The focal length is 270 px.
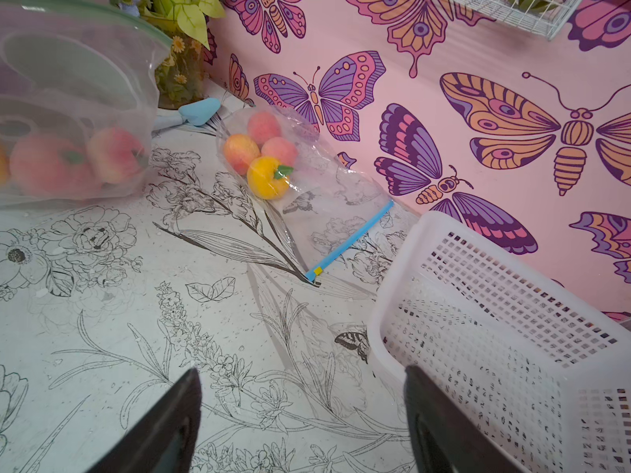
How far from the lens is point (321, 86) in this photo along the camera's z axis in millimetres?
577

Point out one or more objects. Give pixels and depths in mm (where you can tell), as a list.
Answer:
- clear zip-top bag (53, 82)
- blue zipper (357, 236): 485 mm

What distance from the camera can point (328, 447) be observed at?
11.86 inches

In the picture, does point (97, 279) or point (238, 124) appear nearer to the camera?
point (97, 279)

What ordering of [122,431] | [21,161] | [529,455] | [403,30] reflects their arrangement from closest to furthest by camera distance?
1. [122,431]
2. [21,161]
3. [529,455]
4. [403,30]

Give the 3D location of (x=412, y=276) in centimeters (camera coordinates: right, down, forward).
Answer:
(16.5, 6.4, 46.8)

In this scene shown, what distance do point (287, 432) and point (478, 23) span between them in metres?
0.58

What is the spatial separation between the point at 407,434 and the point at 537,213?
419 mm

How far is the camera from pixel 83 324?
29.8cm

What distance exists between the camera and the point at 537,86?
0.41 metres

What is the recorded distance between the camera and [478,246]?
418 mm

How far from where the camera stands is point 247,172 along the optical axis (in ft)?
1.54

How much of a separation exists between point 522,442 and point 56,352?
0.57m

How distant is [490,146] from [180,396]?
0.56 meters

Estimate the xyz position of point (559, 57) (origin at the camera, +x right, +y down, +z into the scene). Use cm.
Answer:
(33.5, -23.0, 38.0)

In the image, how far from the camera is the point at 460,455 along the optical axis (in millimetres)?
66

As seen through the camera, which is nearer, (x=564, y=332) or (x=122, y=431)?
(x=122, y=431)

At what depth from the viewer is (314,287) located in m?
0.41
